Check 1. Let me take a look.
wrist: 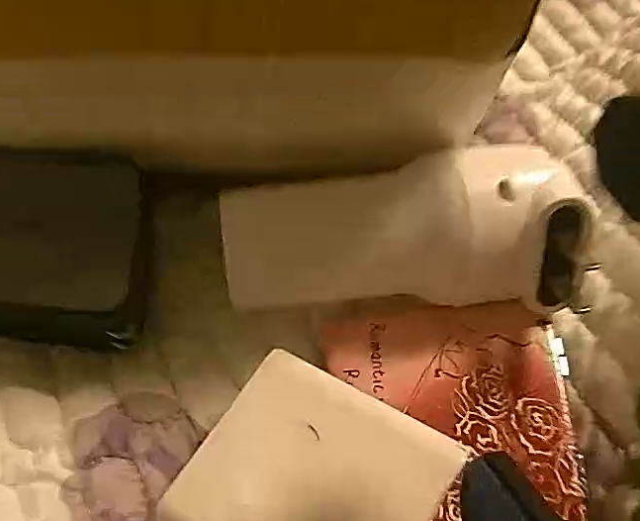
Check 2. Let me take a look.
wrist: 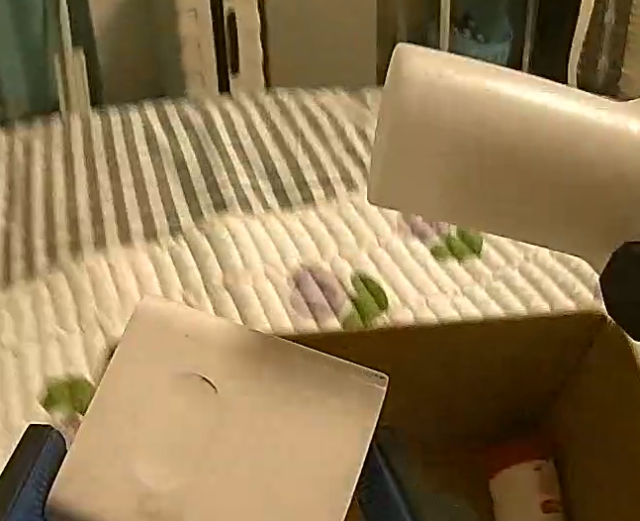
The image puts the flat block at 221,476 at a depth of 9.4 cm.
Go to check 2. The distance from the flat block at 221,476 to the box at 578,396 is 22.9 cm.
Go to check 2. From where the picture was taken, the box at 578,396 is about 27.1 cm away.
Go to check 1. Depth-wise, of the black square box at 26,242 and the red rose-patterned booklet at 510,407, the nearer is the black square box.
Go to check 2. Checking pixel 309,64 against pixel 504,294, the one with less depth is pixel 504,294.
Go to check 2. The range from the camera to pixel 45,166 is 48.4 cm.
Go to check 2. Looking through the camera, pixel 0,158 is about 49.0 cm away.
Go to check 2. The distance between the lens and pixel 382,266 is 42.2 cm.
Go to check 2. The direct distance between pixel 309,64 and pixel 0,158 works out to 160.8 cm.
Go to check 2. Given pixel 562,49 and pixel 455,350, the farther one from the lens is pixel 562,49.
